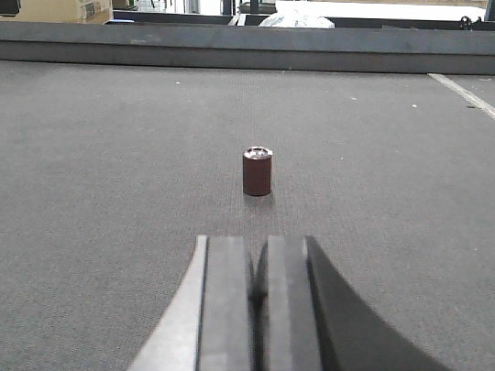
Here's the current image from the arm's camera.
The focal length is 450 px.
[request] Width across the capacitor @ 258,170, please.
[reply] 2.8 cm.
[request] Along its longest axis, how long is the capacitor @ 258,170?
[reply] 4.9 cm.
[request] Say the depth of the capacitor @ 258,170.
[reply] 43.5 cm.
